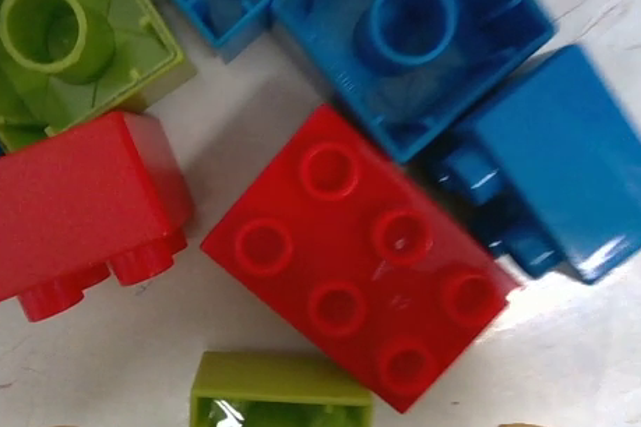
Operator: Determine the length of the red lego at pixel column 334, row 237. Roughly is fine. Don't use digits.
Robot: Five centimetres
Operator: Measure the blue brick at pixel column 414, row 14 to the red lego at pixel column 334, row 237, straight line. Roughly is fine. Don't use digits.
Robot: Four centimetres
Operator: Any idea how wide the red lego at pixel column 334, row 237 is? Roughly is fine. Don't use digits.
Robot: Three centimetres
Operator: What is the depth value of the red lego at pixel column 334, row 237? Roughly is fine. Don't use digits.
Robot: Nine centimetres
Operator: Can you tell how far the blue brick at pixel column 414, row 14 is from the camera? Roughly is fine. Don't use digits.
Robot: Nine centimetres
